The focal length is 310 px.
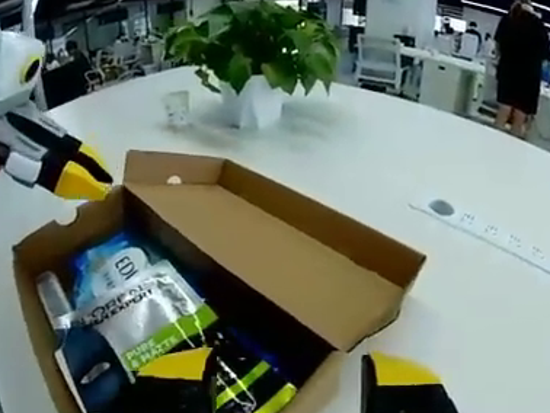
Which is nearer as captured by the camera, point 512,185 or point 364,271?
point 364,271

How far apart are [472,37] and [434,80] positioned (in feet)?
9.226

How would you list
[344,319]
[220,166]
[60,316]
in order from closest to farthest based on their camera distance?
[344,319], [60,316], [220,166]

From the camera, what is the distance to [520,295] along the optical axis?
26.8cm

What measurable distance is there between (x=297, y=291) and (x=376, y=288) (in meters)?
0.089

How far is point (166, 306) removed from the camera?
21.1 centimetres

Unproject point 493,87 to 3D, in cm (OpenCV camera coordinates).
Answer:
(195.9, -108.4, 210.6)

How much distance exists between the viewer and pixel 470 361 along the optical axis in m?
0.218

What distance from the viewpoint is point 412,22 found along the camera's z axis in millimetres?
4192

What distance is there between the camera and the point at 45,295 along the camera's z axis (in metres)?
0.240

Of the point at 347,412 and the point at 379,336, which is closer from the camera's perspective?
the point at 347,412

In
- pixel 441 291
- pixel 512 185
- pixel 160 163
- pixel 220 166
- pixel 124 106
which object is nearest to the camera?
pixel 441 291

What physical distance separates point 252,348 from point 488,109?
9.989ft

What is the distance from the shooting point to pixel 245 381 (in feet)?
0.531

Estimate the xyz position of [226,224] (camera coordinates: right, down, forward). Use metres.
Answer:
(-0.049, 0.018, 0.304)

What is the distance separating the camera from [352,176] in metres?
0.502

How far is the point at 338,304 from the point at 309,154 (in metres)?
0.397

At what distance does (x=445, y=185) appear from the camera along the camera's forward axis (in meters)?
0.474

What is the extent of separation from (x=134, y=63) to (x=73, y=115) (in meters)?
4.756

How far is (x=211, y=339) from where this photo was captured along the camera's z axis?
7.46 inches

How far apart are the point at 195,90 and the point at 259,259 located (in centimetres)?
99.2

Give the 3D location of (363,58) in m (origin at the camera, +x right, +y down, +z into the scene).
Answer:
(0.933, -1.595, 2.944)

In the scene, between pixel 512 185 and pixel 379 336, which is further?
pixel 512 185
